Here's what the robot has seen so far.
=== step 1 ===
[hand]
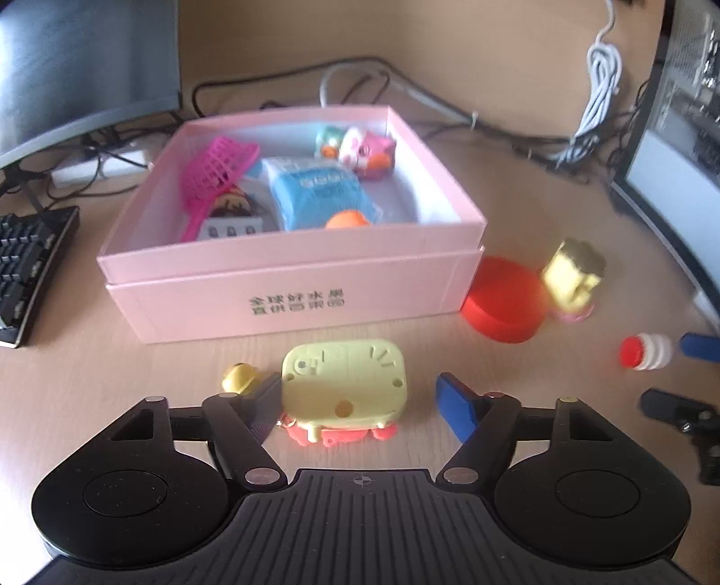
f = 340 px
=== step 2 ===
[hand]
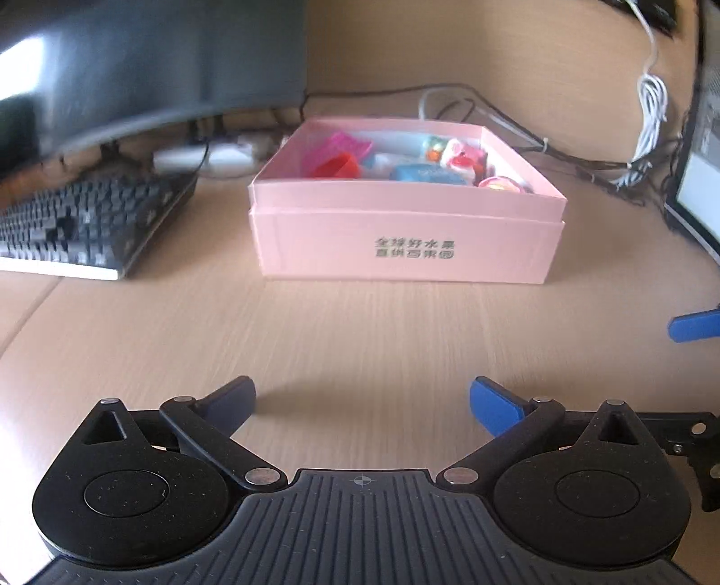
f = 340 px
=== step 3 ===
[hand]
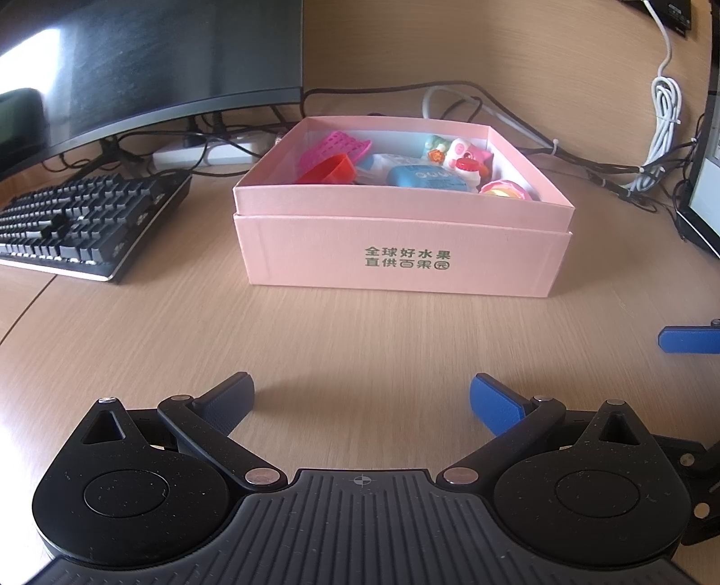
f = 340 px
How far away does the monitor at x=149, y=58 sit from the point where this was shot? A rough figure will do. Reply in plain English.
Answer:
Maybe 249 millimetres.
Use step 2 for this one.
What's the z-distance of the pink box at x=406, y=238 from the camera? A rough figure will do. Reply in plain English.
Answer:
The pink box at x=406, y=238 sits about 195 millimetres away.
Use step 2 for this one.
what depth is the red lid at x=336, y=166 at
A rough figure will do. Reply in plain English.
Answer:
Maybe 246 millimetres.
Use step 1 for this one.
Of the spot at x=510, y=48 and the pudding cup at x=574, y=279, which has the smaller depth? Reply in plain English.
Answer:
The pudding cup at x=574, y=279, by the look of it.
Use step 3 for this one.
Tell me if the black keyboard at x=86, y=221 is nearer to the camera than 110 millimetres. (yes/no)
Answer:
No.
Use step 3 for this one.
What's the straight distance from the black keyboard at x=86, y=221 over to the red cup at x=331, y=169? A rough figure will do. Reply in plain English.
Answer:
Approximately 229 millimetres.
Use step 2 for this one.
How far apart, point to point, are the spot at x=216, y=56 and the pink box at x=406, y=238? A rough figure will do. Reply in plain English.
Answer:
Best guess: 284 millimetres.
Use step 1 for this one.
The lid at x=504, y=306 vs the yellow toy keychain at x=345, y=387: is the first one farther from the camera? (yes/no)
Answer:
Yes.
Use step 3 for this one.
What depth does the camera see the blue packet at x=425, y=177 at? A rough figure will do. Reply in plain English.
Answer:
233 millimetres.
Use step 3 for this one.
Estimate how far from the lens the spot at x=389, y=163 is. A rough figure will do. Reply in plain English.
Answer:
Around 251 millimetres.
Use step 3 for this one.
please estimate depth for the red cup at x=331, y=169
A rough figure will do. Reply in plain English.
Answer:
The depth is 235 millimetres.
